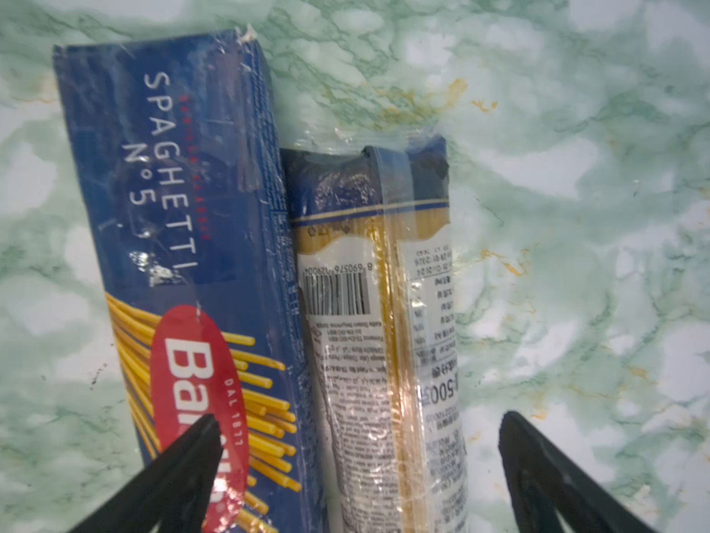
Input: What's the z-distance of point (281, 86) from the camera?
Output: Roughly 0.142m.
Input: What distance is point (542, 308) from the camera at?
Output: Roughly 0.163m.
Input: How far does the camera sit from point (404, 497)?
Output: Roughly 0.134m.
